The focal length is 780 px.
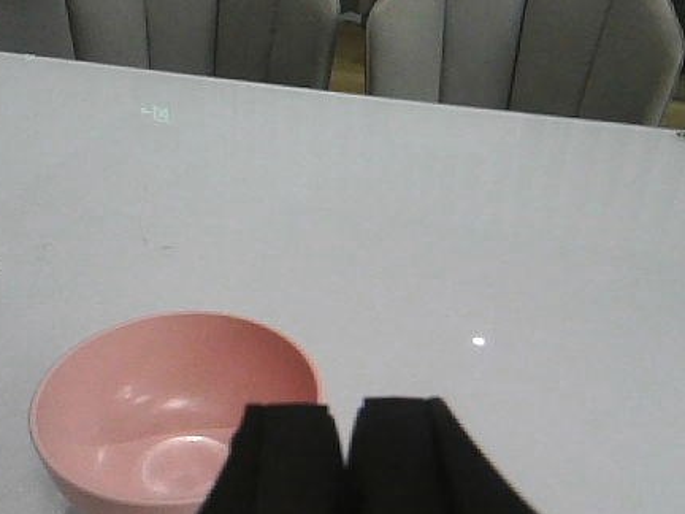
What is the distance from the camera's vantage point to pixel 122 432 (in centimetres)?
39.8

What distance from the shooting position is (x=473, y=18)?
49.93 inches

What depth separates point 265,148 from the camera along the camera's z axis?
773 millimetres

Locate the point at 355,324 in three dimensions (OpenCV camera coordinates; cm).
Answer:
(0.9, 4.6, 52.9)

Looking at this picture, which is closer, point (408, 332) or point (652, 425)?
point (652, 425)

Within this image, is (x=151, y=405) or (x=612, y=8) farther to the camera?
(x=612, y=8)

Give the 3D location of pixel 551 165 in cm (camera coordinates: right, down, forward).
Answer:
(20.5, -9.0, 77.4)

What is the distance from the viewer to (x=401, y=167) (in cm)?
75.1

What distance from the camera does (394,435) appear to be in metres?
0.101

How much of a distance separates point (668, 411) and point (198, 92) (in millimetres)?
619

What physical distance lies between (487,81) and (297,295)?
2.824 ft

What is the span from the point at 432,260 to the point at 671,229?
22.3cm

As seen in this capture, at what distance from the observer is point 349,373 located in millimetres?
485

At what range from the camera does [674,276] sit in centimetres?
60.9

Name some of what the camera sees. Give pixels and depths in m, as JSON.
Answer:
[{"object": "pink bowl", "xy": [172, 418], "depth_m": 0.418}]

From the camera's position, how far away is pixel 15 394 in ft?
1.478

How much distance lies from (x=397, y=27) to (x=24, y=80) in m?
0.584

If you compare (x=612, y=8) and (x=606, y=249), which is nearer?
(x=606, y=249)
